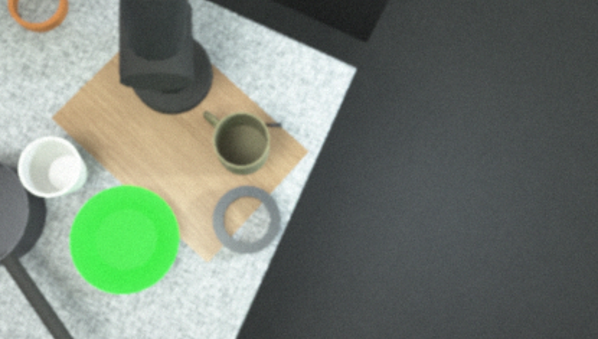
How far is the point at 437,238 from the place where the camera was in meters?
1.79

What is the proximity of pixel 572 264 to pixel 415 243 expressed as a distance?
42.5cm

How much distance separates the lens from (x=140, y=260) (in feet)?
3.65

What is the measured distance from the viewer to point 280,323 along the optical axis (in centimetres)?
174.2

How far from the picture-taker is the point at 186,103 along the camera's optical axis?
1.11 meters

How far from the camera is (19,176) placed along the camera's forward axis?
40.84 inches

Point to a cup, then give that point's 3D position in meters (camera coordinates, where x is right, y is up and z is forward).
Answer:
(52,168), at (-0.402, 0.003, 1.122)

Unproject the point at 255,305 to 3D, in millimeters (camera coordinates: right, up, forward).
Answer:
(-108, -342, 1744)

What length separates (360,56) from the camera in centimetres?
183.0

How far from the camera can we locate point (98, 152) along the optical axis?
113.3 cm

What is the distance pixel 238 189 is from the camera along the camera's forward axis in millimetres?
1114

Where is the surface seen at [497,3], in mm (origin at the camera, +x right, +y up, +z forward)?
(557, 464, 1868)
